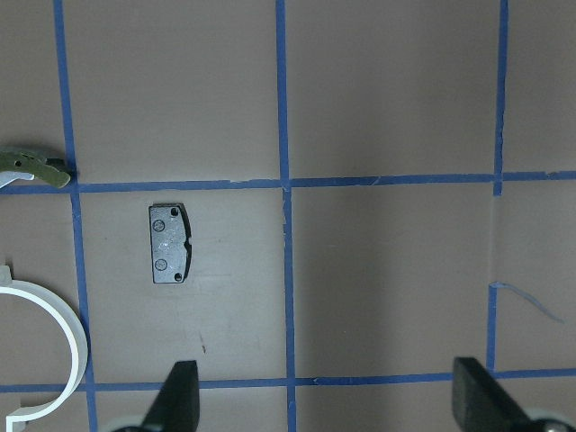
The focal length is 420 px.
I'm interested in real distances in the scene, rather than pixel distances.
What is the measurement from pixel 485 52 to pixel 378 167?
17.1 cm

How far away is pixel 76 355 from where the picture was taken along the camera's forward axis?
0.476 m

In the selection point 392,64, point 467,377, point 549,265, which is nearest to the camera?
point 467,377

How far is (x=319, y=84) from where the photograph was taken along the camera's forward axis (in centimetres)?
45.9

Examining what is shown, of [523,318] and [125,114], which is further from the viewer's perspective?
[523,318]

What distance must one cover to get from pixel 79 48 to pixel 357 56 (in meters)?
0.303

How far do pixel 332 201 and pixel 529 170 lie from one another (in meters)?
0.228

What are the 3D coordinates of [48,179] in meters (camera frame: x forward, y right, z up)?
(0.437, -0.256, 0.038)

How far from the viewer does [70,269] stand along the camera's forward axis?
1.578 feet

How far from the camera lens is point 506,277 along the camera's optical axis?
0.491m

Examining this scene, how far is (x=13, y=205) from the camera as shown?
471mm

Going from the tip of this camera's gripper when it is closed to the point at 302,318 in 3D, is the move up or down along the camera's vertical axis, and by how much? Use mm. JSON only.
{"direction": "down", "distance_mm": 63}

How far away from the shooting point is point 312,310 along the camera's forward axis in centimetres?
49.2

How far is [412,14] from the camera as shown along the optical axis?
45.2 centimetres

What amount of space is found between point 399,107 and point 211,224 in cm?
24.9

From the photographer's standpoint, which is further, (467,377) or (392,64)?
(392,64)

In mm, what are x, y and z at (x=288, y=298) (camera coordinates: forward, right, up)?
(490, -4, -98)

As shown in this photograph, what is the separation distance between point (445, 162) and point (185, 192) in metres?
0.296

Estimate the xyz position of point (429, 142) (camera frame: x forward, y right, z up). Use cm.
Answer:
(47.0, 15.5, 8.2)

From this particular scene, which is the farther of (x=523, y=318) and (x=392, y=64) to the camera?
(x=523, y=318)

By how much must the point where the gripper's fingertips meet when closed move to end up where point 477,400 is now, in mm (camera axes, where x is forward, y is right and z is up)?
(-35, 44, 2)

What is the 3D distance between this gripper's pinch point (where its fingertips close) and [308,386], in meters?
0.374

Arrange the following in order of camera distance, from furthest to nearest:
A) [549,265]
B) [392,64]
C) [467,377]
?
[549,265], [392,64], [467,377]

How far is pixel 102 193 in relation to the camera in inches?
18.54

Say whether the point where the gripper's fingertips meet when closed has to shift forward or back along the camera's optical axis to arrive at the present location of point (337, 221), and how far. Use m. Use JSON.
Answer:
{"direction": "forward", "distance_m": 0.319}

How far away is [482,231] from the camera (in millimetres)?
484

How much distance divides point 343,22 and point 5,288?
0.476 meters
